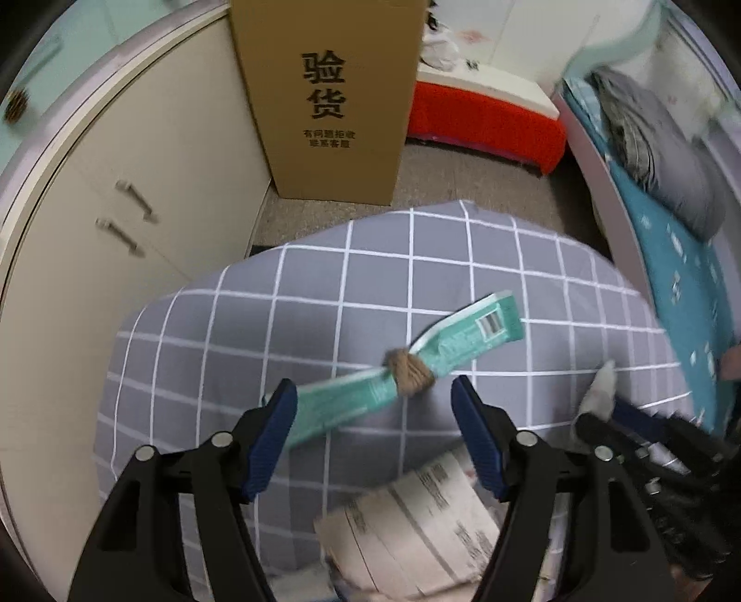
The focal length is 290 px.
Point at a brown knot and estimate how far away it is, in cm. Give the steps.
Pixel: (412, 377)
Edge pixels: (398, 349), (419, 391)
Apparent size = √((419 - 398)² + (391 - 349)²) = 47 px
Actual size ≈ 2.3 cm
Distance = focal length · actual size / apparent size = 290 · 2.3 / 47 = 14.2 cm
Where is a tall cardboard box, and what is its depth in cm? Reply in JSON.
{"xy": [330, 70], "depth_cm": 49.5}
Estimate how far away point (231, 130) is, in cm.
56.5
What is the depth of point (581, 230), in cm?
105.3
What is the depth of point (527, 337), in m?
0.16
